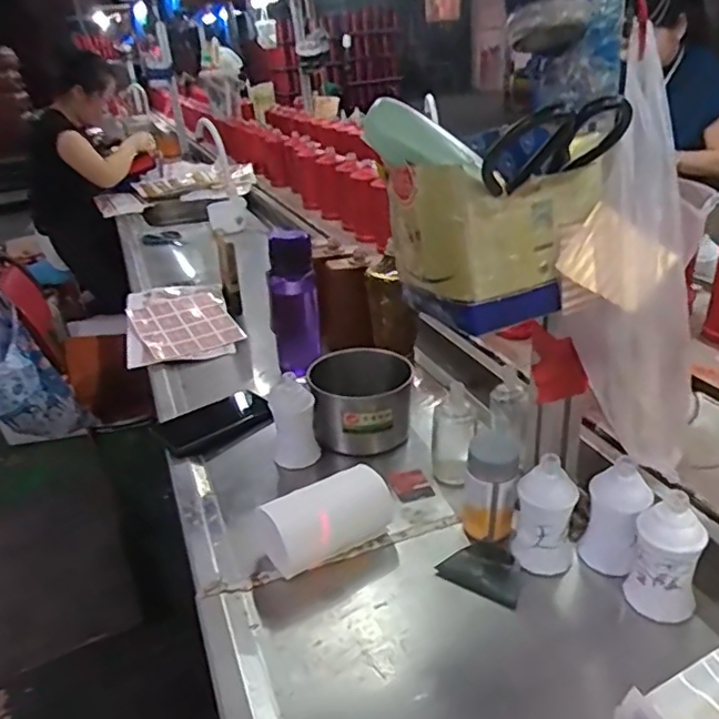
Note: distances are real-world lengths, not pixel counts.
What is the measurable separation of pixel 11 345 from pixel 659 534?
1.17 m

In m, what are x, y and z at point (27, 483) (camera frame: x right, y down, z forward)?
(-1.081, 0.402, 2.052)

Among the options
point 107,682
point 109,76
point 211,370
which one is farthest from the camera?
point 109,76

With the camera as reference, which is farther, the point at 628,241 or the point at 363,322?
the point at 363,322

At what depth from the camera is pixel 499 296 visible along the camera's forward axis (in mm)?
502

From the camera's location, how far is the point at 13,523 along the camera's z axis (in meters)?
1.88

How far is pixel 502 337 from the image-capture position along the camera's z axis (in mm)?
1007

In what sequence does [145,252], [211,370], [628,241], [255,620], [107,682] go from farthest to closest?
1. [145,252]
2. [107,682]
3. [211,370]
4. [255,620]
5. [628,241]

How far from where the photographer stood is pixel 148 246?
1758 mm

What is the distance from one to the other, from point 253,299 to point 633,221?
131.8cm

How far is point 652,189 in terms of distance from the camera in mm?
473

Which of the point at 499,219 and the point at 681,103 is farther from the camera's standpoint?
the point at 681,103

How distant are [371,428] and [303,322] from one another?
0.888 feet

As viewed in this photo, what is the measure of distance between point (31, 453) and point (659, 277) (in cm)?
214.1

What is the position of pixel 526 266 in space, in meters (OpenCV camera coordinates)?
(0.132, -0.073, 0.498)

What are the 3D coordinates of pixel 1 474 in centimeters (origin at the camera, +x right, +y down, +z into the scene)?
(-116.9, 37.5, 206.2)

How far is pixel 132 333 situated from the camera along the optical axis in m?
1.11

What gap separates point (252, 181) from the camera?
2238 millimetres

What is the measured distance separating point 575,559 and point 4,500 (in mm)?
1932

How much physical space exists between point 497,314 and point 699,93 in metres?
1.70

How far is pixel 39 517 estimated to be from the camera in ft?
6.26

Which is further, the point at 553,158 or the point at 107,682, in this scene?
the point at 107,682

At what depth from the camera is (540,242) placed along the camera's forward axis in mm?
497
